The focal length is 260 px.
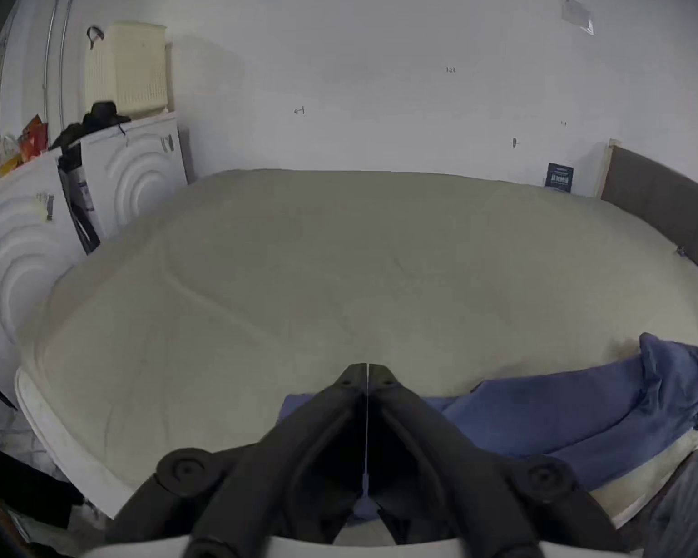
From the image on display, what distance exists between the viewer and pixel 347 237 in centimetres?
51.6

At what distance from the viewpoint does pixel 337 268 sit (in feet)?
1.41

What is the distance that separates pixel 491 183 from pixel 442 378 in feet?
3.21

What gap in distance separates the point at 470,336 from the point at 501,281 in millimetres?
151

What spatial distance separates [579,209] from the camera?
70.2 cm

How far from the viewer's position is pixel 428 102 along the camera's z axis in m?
0.87

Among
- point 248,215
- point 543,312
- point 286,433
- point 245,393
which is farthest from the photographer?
point 248,215

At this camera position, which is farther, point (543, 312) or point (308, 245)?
point (308, 245)

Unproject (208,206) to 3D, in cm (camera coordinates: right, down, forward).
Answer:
(-44.0, -21.7, 70.7)

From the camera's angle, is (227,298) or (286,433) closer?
(286,433)

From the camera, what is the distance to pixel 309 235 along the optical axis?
526 millimetres

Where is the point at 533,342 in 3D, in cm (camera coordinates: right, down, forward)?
(24.5, 9.0, 28.2)

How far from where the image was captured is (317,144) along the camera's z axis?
1036 millimetres

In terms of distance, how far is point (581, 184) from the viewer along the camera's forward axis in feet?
3.05

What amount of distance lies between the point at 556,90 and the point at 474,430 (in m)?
1.40

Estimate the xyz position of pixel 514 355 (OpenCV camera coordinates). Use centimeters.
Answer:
(20.4, 10.0, 27.1)

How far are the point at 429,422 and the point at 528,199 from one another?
0.99m

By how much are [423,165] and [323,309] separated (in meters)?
0.95

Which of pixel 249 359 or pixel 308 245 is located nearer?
pixel 249 359

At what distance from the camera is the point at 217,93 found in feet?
2.97

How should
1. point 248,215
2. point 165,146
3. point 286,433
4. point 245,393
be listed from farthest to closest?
1. point 165,146
2. point 248,215
3. point 245,393
4. point 286,433

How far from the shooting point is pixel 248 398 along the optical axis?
25.3cm

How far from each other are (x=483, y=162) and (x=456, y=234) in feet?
2.42
